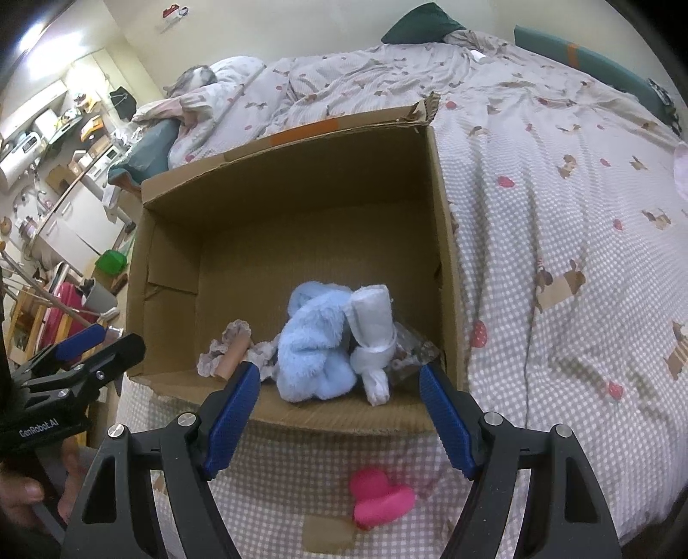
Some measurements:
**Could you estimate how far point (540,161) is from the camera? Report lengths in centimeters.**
26.5 cm.

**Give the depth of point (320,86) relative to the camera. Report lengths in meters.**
0.719 m.

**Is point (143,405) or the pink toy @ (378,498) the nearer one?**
The pink toy @ (378,498).

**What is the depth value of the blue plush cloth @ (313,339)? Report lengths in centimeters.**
16.8 cm.

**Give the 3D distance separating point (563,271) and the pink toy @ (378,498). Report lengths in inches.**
10.4 in.

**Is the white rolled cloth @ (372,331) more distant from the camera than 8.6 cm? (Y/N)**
Y.

